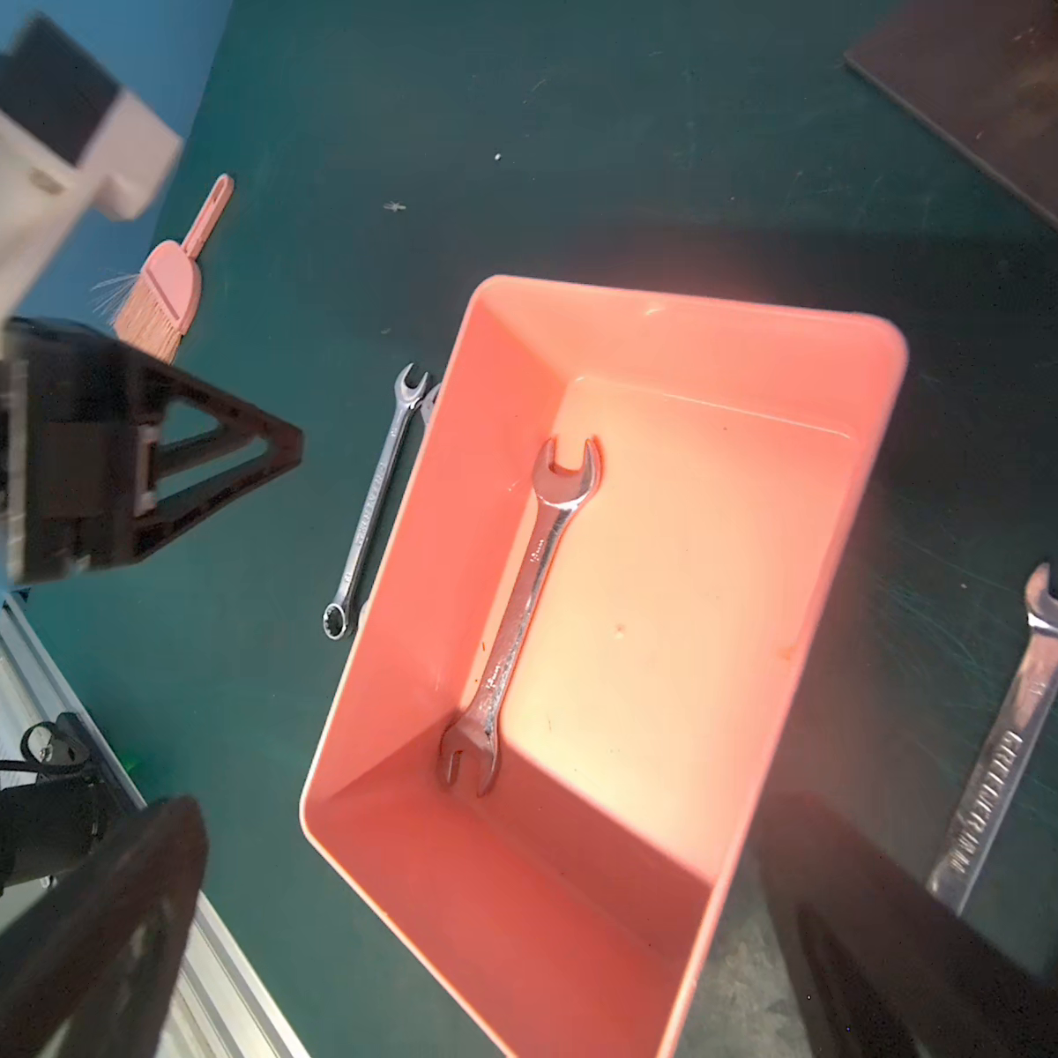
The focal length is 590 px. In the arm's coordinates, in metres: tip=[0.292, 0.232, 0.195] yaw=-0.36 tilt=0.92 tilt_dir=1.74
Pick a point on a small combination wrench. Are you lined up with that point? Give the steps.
Small combination wrench: pixel (562, 487)
Going straight down, the gripper lands at: (714, 763)
Error right in the image ≈ -0.056 m
Error up in the image ≈ 0.119 m
Image right, in the arm's axes = (cos(yaw), sin(yaw)) = (cos(-0.36), sin(-0.36)) = (0.936, -0.352)
Image up, in the arm's axes = (-sin(yaw), cos(yaw)) = (0.352, 0.936)
Move = error right × image right + error up × image up = -0.056 × (0.936, -0.352) + 0.119 × (0.352, 0.936) = (-0.011, 0.131) m
New position = tip + move = (0.292, 0.232) + (-0.011, 0.131) = (0.281, 0.363) m
Distance to move = √((-0.011)² + 0.131²) = 0.131 m
Lined up (within 0.02 m)? 0.131 ≥ 0.02, so no
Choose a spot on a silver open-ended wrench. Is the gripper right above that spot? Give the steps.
Silver open-ended wrench: pixel (339, 614)
Going straight down, the gripper lands at: (714, 763)
Error right in the image ≈ -0.215 m
Error up in the image ≈ 0.071 m
Image right, in the arm's axes = (cos(yaw), sin(yaw)) = (cos(-0.36), sin(-0.36)) = (0.936, -0.352)
Image up, in the arm's axes = (-sin(yaw), cos(yaw)) = (0.352, 0.936)
Move = error right × image right + error up × image up = -0.215 × (0.936, -0.352) + 0.071 × (0.352, 0.936) = (-0.176, 0.142) m
New position = tip + move = (0.292, 0.232) + (-0.176, 0.142) = (0.116, 0.374) m
Distance to move = √((-0.176)² + 0.142²) = 0.226 m
Lined up (within 0.02 m)? 0.226 ≥ 0.02, so no
